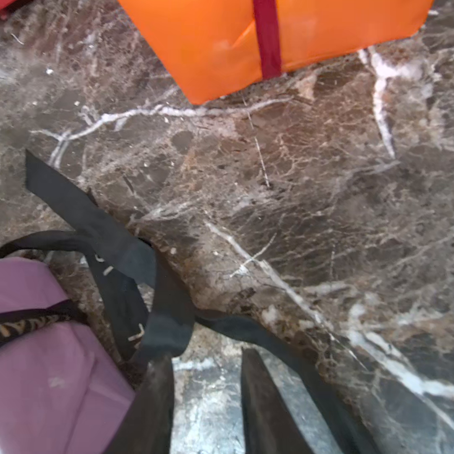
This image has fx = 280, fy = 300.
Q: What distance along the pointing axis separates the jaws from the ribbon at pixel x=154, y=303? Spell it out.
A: Four centimetres
